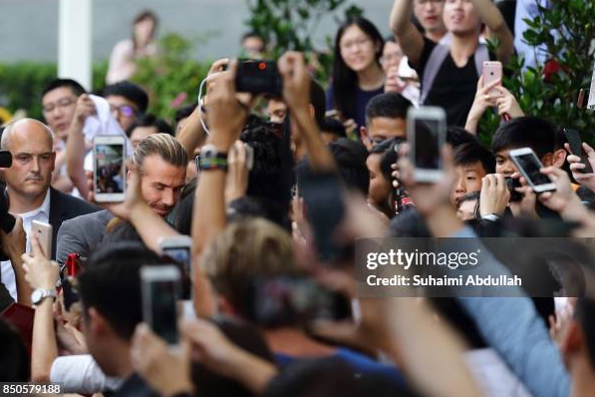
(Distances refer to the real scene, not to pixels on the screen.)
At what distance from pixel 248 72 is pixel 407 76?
734cm

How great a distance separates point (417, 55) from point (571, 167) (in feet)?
13.0

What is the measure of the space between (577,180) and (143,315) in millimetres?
4552

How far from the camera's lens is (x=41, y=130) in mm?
14041

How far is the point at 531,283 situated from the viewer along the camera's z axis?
28.2 feet

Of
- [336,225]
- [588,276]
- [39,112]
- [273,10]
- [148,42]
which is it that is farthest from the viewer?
[39,112]

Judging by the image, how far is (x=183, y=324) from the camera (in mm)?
6164

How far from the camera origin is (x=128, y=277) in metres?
7.18

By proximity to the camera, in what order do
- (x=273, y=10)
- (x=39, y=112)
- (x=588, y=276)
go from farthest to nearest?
(x=39, y=112) → (x=273, y=10) → (x=588, y=276)

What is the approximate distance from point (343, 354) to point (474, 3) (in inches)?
286

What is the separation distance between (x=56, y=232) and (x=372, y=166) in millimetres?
2073

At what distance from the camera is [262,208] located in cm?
780

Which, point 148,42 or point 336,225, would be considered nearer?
point 336,225

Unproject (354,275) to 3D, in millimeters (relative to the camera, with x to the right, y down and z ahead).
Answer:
(136, 185, 6109)

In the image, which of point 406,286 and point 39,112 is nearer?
point 406,286

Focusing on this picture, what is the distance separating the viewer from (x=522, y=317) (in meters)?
7.06

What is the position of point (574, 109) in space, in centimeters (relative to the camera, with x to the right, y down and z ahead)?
(142, -46, 1312)

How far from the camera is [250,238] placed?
6.54 m

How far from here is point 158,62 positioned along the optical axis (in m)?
24.6

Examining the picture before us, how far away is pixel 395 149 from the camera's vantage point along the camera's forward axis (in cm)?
1248

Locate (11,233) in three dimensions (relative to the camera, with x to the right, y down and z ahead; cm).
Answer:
(-120, 15, 1075)

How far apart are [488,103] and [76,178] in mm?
3563

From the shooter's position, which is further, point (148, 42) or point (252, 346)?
point (148, 42)
